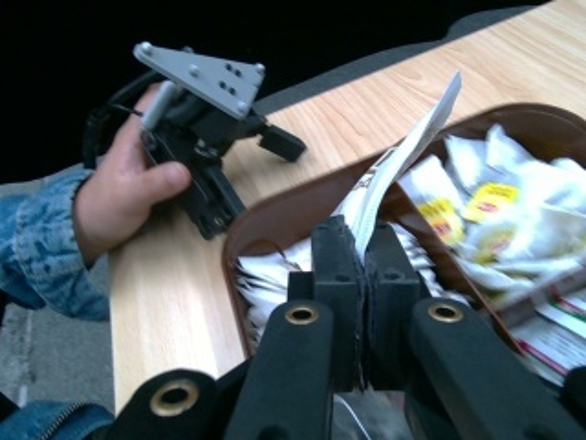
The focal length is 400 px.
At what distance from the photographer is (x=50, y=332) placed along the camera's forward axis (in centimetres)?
109.6

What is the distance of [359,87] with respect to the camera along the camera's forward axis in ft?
1.424

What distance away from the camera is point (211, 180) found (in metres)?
0.292

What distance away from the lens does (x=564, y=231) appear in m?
0.221

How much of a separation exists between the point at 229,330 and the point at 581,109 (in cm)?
35.6

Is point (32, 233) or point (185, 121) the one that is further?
point (32, 233)

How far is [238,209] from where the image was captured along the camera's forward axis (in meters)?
0.287

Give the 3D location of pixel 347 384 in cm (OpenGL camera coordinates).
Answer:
(1.1, -3.2, -7.8)

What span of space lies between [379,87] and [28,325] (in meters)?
1.163

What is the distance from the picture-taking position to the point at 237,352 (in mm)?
278

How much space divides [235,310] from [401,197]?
0.436ft

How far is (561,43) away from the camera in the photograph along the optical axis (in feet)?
1.318

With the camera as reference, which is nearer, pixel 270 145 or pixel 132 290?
pixel 132 290

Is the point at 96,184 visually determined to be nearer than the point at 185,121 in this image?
No

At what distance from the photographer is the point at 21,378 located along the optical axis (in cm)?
103.2

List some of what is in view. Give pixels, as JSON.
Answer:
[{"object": "paper sachet", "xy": [400, 156]}]

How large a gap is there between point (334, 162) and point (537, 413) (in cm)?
33.4

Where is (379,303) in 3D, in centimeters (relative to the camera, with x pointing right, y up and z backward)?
(1.7, -1.6, -7.5)
